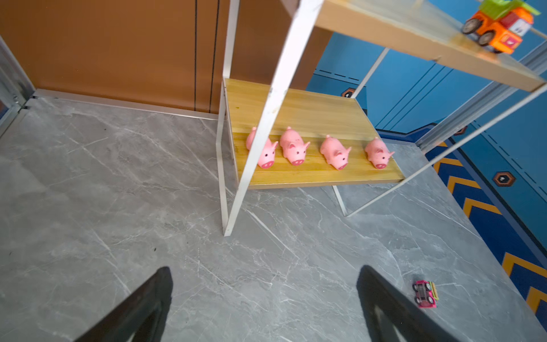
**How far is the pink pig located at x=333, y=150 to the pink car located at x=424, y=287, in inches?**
I'd say 13.9 inches.

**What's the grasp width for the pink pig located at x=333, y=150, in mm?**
Around 42 millimetres, I'd say.

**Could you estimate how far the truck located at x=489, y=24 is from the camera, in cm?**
Estimated at 18.2 centimetres.

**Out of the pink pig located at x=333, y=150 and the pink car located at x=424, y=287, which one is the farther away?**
That's the pink car.

